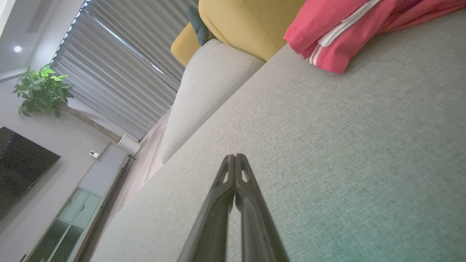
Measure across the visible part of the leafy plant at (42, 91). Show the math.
Physical span ≈ 68.0 cm
Endpoints: (37, 71), (49, 113)
Span in the image = √((49 - 37)² + (113 - 71)²) = 44 px
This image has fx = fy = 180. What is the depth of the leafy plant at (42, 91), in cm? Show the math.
Distance = focal length · physical span / span in the image = 180 · 68.0 / 44 = 278.2 cm
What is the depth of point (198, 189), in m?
0.260
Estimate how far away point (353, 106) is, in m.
0.163
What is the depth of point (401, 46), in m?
0.161
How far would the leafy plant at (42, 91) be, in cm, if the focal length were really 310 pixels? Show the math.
Distance = focal length · physical span / span in the image = 310 · 68.0 / 44 = 479.1 cm
